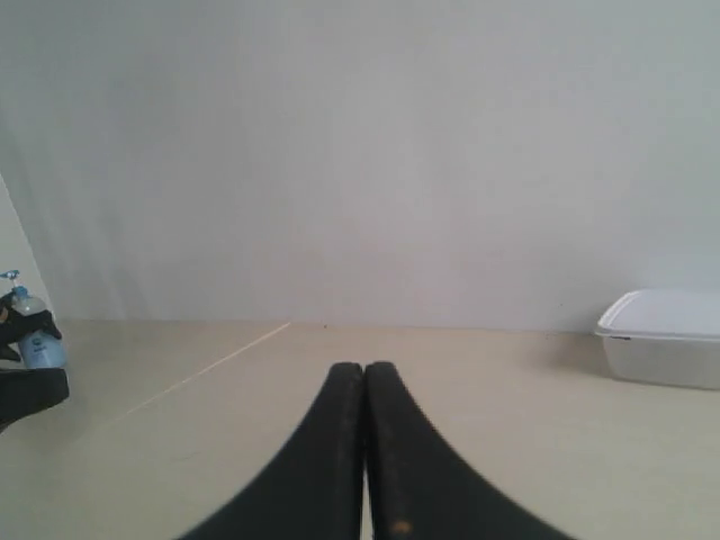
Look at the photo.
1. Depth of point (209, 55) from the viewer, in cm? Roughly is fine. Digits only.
102
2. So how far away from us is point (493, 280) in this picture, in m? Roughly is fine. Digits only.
0.87
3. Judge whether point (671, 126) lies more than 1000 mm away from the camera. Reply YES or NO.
NO
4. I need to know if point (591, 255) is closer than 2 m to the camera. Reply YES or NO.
YES
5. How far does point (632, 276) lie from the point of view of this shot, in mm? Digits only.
735
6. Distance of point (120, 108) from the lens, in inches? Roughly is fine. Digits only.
47
